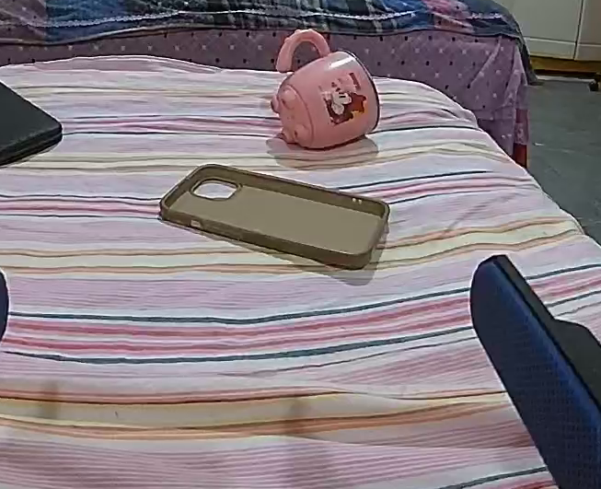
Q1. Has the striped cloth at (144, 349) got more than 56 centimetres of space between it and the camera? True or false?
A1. false

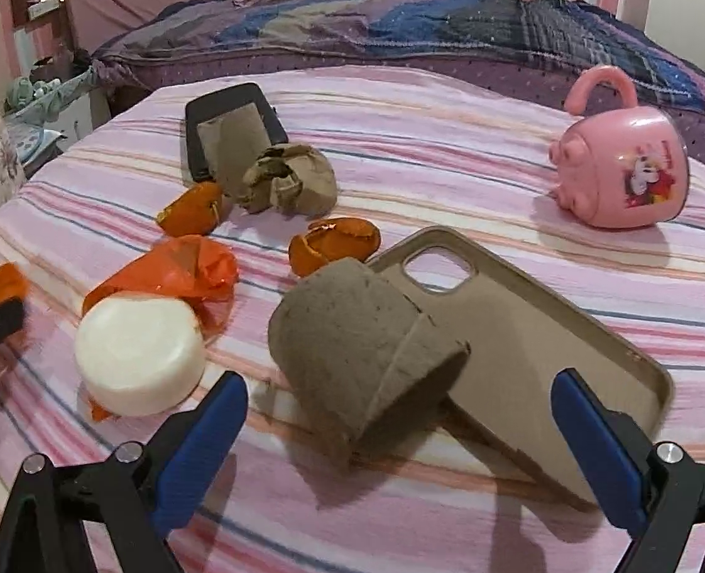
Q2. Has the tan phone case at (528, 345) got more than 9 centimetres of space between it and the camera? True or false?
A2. true

